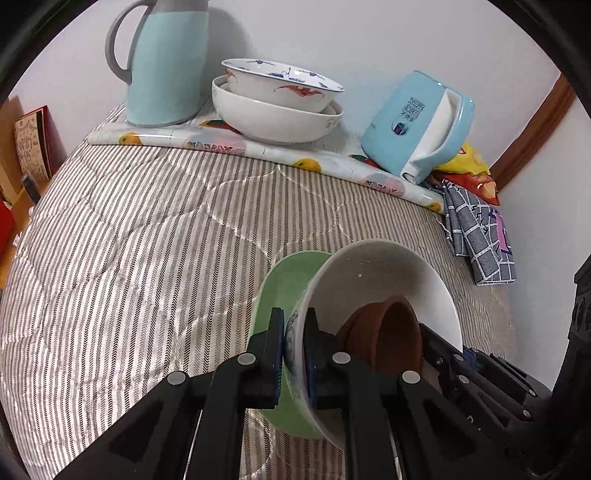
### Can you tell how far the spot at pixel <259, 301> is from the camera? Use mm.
147 mm

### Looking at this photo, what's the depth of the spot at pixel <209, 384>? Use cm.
6.9 cm

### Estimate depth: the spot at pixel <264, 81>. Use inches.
7.7 in

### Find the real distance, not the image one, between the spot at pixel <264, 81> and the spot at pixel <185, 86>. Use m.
0.129 m

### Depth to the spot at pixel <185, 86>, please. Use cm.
22.4 cm

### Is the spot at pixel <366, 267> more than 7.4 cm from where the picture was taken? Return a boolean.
true

